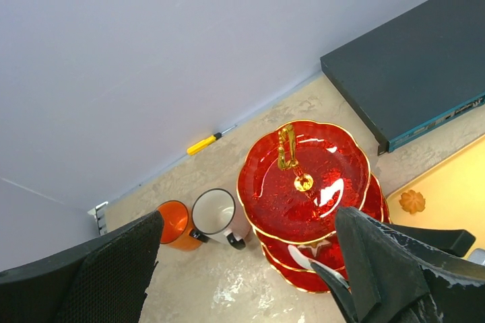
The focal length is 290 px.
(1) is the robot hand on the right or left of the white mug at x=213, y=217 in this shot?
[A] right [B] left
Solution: A
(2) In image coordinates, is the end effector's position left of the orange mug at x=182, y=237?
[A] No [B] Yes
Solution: A
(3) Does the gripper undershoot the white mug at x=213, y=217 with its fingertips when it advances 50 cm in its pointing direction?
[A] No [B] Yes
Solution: A
